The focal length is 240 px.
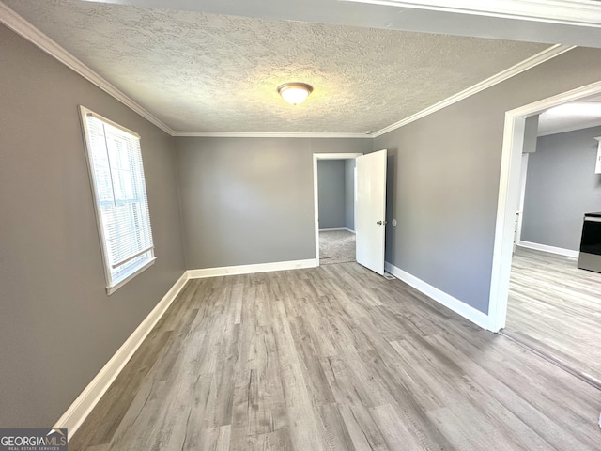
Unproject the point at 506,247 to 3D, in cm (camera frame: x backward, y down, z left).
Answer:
(-222, 21, -195)

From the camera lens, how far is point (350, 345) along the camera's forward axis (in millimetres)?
2223

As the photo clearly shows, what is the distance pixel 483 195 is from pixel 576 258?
4.00m

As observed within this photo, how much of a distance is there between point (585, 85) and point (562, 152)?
14.1ft

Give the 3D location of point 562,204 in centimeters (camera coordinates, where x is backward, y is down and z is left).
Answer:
(-461, -41, -511)

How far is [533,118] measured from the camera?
260cm

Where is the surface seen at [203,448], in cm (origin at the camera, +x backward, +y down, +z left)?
(-135, 128, 56)

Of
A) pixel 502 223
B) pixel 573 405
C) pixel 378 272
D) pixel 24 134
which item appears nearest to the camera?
pixel 24 134

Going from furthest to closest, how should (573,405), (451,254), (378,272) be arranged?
(378,272) > (451,254) > (573,405)

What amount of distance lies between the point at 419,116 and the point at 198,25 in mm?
2828

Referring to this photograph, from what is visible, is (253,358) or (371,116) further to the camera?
(371,116)

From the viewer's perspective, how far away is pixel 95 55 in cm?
164

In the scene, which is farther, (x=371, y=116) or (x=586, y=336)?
(x=371, y=116)

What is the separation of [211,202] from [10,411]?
316 cm

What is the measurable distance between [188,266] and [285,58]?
140 inches

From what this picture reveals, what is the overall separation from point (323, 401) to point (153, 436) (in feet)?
3.52

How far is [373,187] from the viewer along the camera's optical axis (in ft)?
13.1

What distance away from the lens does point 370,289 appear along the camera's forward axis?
3.43 meters

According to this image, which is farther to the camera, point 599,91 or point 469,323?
point 469,323

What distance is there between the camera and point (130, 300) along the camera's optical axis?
2.27m

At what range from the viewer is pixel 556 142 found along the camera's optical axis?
4.63 metres

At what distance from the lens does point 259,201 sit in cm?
415

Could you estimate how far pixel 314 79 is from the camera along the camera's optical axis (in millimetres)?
2078
